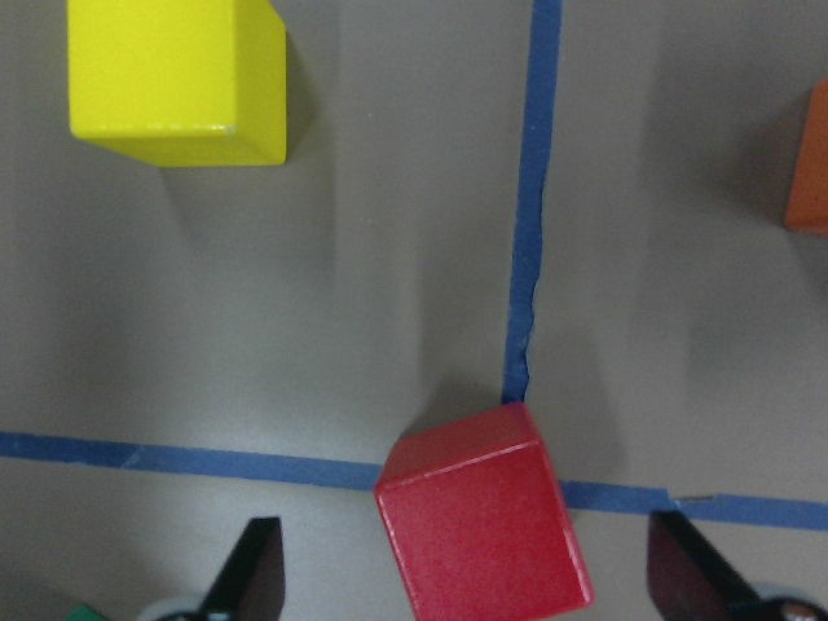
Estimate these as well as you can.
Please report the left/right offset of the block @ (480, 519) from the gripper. Roughly 0.6 cm to the right.
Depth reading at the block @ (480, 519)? Looks like 16.5 cm.
